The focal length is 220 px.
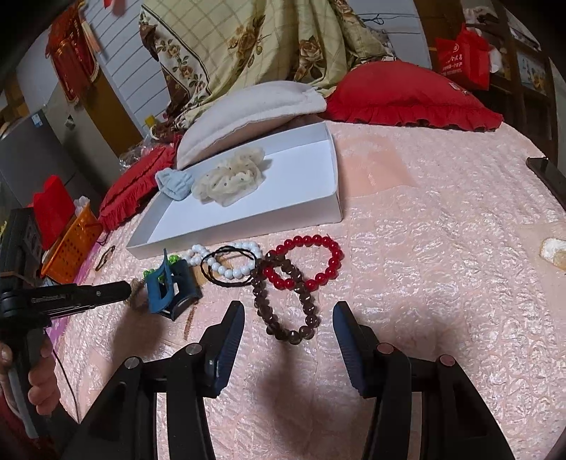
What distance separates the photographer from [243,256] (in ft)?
0.72

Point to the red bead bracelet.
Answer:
(307, 262)

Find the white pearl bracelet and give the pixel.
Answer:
(226, 262)

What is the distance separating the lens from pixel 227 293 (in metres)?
0.20

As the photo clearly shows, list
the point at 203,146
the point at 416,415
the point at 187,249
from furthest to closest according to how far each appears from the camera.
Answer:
the point at 203,146, the point at 187,249, the point at 416,415

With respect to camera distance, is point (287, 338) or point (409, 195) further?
point (409, 195)

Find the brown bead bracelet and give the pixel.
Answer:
[283, 301]

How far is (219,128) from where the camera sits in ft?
1.34

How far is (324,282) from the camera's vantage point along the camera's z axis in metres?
0.17

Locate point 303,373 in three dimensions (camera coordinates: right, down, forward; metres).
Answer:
(0.013, 0.083, 0.130)

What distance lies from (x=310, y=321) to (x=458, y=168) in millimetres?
249

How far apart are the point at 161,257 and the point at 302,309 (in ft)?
0.78

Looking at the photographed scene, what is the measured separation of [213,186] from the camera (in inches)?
11.35

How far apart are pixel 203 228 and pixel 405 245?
203 mm

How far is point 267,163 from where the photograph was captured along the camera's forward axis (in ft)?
1.11

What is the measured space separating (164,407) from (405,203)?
11.81 inches

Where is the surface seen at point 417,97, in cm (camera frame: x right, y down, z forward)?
(23.3, -27.0, 25.9)

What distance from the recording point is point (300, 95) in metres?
0.35

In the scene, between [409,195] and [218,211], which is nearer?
[409,195]

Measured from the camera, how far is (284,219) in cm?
21.0
